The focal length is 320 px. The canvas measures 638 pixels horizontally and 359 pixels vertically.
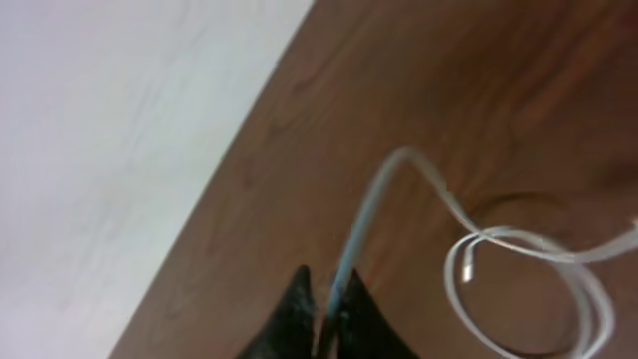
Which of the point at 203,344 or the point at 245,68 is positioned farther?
the point at 203,344

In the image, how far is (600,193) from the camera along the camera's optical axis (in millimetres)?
225

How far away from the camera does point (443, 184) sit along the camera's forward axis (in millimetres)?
301

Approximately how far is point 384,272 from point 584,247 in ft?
0.541

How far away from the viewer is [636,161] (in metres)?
0.215

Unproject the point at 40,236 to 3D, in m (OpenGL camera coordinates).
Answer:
(-0.437, -0.093, -0.508)

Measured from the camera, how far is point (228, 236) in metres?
0.520

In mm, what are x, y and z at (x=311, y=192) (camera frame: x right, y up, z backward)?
(-6, -19, -411)

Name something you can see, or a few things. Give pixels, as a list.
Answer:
- white cable (370, 203)

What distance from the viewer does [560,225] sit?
23.7 centimetres

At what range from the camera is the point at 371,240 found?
1.127ft

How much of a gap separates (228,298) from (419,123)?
37.9 cm

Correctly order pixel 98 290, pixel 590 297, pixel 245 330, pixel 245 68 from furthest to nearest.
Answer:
pixel 98 290 > pixel 245 68 > pixel 245 330 > pixel 590 297

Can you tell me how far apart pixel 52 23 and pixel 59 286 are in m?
0.476

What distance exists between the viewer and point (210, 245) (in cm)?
55.3

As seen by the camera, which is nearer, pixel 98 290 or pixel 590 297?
pixel 590 297

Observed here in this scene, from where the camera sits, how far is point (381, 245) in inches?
13.17

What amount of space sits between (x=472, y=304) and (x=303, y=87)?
330 millimetres
